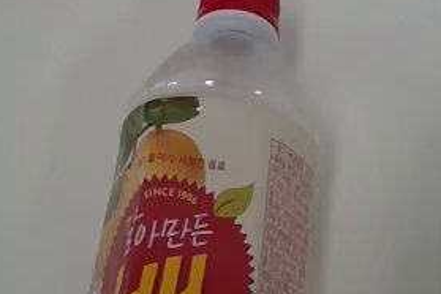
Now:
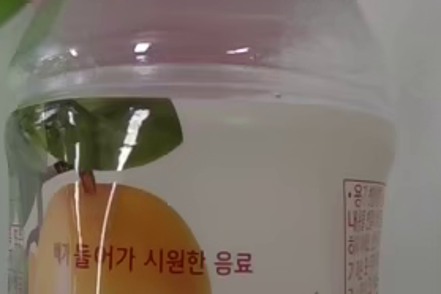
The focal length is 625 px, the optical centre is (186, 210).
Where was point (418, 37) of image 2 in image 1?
out of view
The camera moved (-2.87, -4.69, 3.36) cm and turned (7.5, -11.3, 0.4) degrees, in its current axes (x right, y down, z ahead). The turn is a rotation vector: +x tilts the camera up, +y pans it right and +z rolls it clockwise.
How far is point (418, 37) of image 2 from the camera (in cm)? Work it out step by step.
Same point in image 1: out of view, so can't triangulate
Depth: about 28.3 cm
